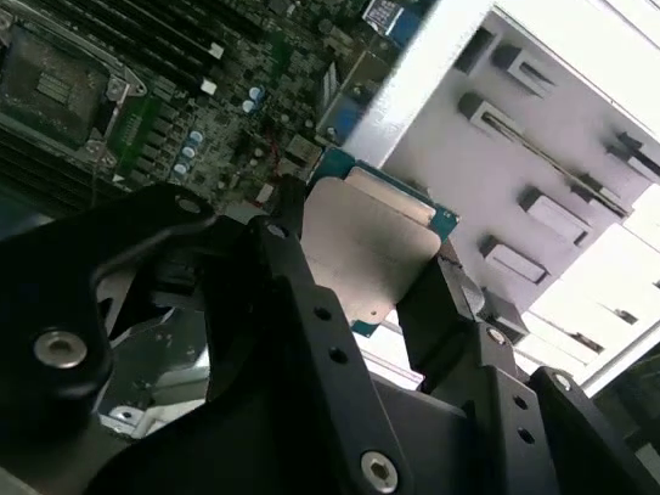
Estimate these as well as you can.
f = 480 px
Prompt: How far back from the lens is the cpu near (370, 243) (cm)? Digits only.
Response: 14

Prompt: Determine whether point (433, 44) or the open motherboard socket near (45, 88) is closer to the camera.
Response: point (433, 44)

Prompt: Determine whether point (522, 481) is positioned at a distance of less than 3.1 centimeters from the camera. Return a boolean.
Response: false

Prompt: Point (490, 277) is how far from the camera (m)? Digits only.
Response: 0.40

